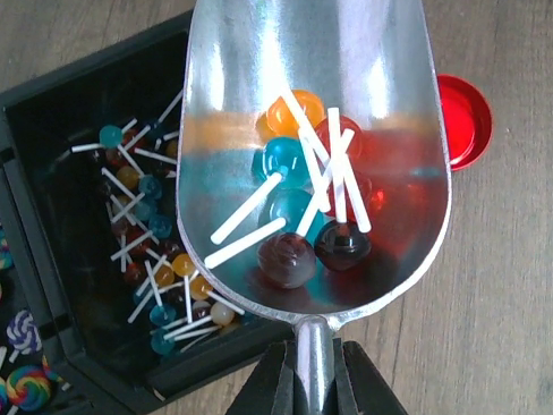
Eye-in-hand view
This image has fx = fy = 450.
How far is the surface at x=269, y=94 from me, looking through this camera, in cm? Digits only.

12.7

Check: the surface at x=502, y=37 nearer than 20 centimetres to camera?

Nope.

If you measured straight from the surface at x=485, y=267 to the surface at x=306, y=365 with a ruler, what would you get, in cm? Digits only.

22.8

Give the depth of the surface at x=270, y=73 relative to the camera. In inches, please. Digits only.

5.0

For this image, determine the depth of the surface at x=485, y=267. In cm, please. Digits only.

26.7

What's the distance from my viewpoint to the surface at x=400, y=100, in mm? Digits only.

111

